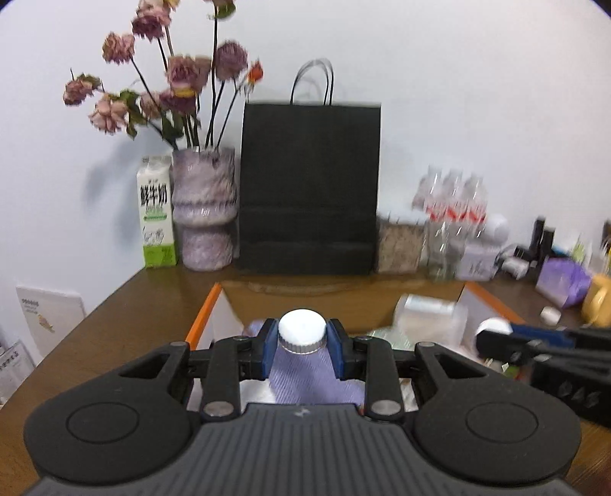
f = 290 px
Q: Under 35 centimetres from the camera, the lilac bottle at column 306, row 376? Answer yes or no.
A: Yes
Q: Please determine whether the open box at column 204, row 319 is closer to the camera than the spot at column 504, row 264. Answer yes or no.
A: Yes
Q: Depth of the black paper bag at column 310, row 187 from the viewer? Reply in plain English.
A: Close to 51.0 centimetres.
